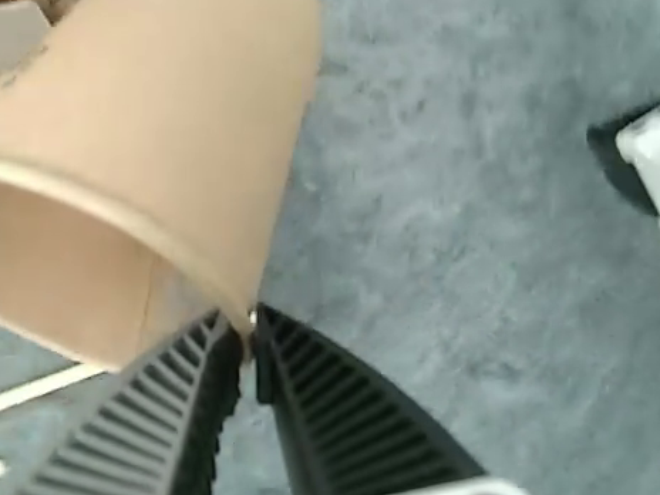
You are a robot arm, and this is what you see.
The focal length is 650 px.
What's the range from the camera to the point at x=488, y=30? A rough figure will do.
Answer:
It's roughly 249 mm from the lens.
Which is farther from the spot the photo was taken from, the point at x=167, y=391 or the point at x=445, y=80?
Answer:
Probably the point at x=445, y=80.
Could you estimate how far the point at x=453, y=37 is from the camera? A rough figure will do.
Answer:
Approximately 248 mm.
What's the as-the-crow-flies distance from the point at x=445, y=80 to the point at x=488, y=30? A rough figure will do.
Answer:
Somewhere around 26 mm.
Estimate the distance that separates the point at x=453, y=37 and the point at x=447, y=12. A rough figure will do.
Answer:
About 10 mm apart.
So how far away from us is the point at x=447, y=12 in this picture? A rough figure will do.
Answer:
248 mm, roughly.
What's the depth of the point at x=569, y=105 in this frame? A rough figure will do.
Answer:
It's roughly 253 mm from the lens.
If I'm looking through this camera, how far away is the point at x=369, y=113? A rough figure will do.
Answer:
244 mm, roughly.
